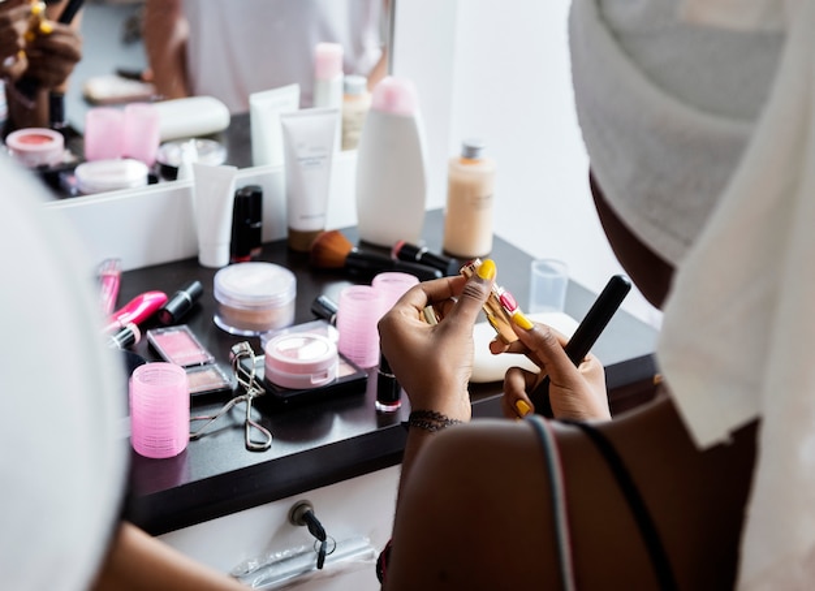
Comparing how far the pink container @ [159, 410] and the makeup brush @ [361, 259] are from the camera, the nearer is the pink container.
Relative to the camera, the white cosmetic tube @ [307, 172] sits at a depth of 1.57m.
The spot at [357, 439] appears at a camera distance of 1.30m.
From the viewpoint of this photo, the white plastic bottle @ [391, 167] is 1.59m away.
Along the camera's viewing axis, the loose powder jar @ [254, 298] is 1.43m out.
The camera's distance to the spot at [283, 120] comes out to 1.54m.
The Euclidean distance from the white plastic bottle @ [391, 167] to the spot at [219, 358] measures 0.32m.
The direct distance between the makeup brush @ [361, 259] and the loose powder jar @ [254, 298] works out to 0.16m.
